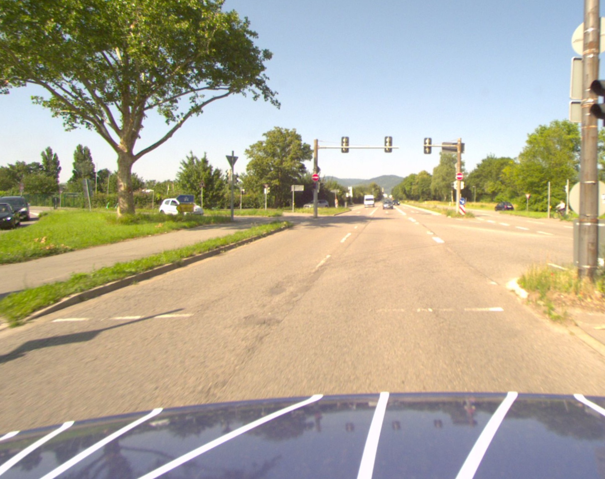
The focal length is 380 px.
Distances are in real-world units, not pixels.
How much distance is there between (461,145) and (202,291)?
27.5 meters

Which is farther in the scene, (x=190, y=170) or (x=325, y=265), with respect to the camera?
(x=190, y=170)

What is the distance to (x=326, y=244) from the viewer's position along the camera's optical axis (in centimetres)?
1370

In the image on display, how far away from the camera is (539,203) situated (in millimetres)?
48145

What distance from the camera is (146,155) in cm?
2117

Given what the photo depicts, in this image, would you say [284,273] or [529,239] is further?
[529,239]

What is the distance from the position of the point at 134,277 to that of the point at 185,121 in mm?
14438

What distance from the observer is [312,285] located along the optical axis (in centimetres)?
754

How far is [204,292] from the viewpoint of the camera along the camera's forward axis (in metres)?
7.71

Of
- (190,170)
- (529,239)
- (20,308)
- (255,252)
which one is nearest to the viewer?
(20,308)

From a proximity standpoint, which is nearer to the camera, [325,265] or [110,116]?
[325,265]

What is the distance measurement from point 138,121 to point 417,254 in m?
16.9

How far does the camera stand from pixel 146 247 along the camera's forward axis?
47.5 ft

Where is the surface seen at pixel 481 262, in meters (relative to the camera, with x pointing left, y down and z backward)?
(-4.55, 0.60, -8.91)

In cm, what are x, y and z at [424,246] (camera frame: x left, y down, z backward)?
(-408, 27, -1201)

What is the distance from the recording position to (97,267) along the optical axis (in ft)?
35.8

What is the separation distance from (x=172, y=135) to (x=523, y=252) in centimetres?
1797

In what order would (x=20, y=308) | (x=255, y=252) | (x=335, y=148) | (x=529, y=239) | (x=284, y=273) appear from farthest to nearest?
1. (x=335, y=148)
2. (x=529, y=239)
3. (x=255, y=252)
4. (x=284, y=273)
5. (x=20, y=308)

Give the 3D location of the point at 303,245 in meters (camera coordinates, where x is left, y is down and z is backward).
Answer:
(-0.19, 0.18, -13.71)

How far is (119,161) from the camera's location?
2045cm

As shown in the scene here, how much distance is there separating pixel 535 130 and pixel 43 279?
75.6 m

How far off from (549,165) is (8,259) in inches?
2249

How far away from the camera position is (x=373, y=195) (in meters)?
76.0
